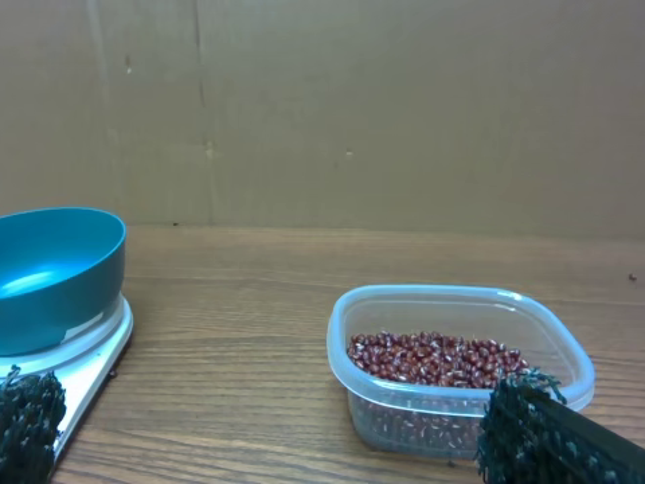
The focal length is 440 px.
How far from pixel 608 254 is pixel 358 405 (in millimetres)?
453

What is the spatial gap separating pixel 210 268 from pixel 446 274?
278 millimetres

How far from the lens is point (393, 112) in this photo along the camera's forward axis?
56.4 centimetres

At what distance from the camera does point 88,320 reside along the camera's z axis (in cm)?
32.6

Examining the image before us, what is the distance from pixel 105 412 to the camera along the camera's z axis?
31.7cm

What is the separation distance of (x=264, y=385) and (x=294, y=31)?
411 millimetres

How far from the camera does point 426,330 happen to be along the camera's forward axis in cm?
35.9

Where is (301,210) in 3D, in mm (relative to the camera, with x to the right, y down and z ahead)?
(-31, -45, 623)

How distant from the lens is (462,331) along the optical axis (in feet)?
1.176

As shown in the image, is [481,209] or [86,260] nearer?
[86,260]

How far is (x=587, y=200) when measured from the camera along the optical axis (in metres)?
0.607

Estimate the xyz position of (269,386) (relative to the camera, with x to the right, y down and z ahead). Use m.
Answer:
(-0.043, 0.116, 0.350)

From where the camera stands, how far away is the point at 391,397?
25.3cm

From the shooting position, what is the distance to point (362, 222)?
0.628 meters

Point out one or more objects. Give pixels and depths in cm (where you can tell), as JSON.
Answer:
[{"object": "scale", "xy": [94, 356], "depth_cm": 33.6}, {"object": "bowl", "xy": [11, 280], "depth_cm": 38.8}, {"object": "clear container", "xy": [417, 412]}]

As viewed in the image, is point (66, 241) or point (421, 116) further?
point (421, 116)

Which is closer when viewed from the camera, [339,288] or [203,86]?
[339,288]

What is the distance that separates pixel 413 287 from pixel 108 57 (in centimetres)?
48.2
